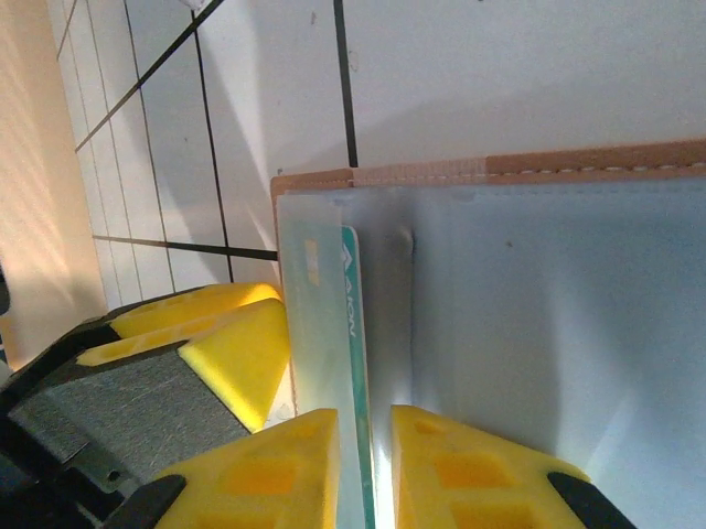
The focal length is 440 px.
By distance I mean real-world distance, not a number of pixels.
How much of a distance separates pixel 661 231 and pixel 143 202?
0.313 meters

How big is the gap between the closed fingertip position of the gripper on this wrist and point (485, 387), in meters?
0.028

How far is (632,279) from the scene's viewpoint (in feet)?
0.226

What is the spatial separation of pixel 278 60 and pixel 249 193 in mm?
54

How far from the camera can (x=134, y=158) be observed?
0.306 metres

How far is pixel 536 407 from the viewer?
0.085 meters

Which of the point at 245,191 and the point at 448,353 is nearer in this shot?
the point at 448,353

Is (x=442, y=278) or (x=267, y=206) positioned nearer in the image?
(x=442, y=278)

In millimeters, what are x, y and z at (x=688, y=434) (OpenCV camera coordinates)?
(52, 26, 66)

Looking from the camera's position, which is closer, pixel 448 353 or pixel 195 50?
pixel 448 353

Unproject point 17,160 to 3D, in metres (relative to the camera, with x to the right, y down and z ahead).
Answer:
(-0.418, -0.136, 0.538)

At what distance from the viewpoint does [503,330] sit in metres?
0.088

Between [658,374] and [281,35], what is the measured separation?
0.444 ft

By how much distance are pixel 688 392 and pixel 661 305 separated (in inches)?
0.54

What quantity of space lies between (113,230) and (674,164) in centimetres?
44.8

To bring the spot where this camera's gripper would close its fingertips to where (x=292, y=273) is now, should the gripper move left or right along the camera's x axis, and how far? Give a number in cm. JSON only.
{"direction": "left", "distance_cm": 2.1}

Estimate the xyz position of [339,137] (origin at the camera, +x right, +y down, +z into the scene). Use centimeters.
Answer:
(-0.4, -3.8, 12.6)

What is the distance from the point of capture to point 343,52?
0.118 m

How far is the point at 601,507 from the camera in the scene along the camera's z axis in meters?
0.055

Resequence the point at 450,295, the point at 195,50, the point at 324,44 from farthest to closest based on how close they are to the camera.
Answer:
the point at 195,50
the point at 324,44
the point at 450,295

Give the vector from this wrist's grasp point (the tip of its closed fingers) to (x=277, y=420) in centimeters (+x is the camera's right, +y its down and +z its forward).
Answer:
(-3.6, 3.4, 10.3)

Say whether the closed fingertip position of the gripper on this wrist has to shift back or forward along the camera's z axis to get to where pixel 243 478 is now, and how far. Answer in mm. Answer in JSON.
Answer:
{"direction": "back", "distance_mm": 22}

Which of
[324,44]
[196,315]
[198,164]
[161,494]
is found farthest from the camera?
[198,164]

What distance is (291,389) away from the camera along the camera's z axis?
17.6 cm

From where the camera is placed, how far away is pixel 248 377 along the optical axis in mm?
129

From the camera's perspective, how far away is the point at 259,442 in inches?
2.93

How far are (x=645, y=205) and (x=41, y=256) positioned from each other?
669 millimetres
